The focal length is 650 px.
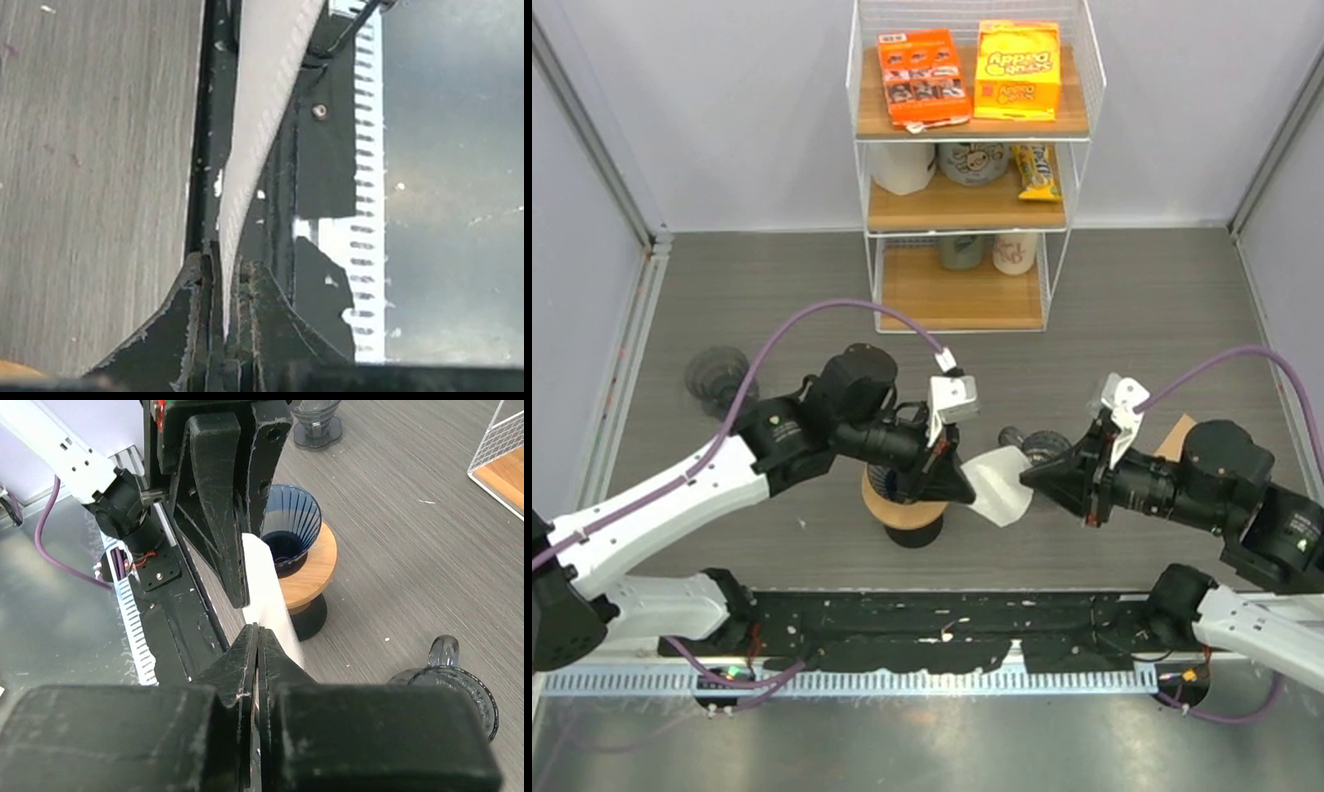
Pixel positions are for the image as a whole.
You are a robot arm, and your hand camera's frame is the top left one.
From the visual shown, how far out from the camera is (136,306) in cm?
36.2

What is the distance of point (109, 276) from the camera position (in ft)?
1.18

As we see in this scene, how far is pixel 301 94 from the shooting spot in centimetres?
43.2

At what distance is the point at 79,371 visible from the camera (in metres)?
0.34

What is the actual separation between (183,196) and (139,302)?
0.225 ft

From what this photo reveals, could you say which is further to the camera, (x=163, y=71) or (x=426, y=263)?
(x=426, y=263)

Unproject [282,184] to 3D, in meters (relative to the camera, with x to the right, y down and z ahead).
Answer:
(0.013, -0.007, 0.414)

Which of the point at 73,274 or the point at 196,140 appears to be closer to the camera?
the point at 73,274

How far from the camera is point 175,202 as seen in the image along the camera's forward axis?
38.4 cm

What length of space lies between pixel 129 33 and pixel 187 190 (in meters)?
0.10

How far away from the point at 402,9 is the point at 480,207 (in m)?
0.16

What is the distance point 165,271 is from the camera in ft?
1.22

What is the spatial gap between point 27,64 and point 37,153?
5.3cm

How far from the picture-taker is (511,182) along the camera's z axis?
493 millimetres

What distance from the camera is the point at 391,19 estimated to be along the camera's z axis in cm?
48.2

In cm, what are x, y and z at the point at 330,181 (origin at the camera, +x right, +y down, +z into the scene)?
(4.5, -1.0, 42.7)

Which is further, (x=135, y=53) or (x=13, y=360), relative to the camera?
(x=135, y=53)
